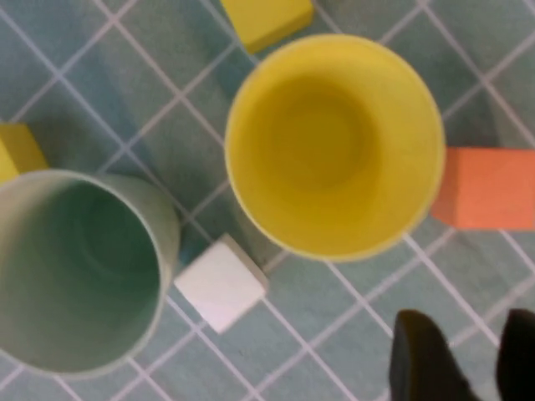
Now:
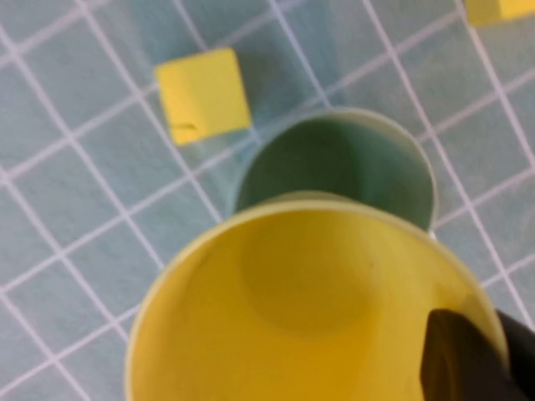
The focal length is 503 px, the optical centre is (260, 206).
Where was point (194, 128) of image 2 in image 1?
out of view
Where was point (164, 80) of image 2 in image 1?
out of view
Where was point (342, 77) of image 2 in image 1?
[138, 126]
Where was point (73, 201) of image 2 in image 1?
out of view
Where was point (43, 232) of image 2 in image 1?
out of view
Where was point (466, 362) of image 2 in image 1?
on the gripper
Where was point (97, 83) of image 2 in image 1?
out of view
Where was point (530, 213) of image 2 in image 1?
hidden
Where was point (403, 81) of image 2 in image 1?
[198, 119]
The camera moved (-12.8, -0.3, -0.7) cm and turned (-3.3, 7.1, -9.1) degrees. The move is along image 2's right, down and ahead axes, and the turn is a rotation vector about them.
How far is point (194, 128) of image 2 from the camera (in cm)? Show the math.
Match in image 1: out of view, so can't triangulate
Depth ≈ 22.4 cm
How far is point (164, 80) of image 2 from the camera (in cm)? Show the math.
Match in image 1: out of view, so can't triangulate
Depth ≈ 21.8 cm
